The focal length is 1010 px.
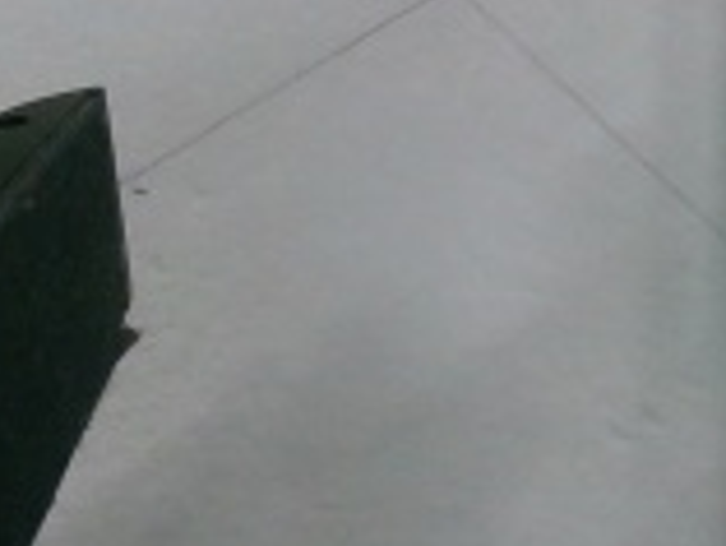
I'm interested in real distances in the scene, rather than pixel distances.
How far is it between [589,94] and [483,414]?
2.15 inches

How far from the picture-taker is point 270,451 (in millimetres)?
129

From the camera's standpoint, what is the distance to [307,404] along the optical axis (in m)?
0.131

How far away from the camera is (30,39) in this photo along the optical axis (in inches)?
6.27

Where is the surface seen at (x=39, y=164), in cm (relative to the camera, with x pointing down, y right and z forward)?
(-1.0, -2.8, 8.9)

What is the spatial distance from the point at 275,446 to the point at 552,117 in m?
0.065

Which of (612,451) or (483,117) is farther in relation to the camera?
(483,117)

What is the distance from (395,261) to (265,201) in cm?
2.1

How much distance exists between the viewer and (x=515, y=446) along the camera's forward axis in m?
0.128

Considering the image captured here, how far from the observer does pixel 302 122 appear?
151mm

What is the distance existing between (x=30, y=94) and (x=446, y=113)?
0.208ft

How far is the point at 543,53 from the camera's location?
157mm

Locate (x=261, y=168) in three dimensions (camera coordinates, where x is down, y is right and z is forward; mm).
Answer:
(-15, -15, 148)

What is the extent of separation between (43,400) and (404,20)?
9.4 cm

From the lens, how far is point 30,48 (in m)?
0.158

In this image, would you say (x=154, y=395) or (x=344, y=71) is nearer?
(x=154, y=395)

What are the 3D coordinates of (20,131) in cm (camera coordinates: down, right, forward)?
(-1.3, -3.2, 9.5)

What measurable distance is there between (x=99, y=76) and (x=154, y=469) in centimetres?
6.3

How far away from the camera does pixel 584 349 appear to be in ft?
0.440

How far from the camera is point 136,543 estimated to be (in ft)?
0.405
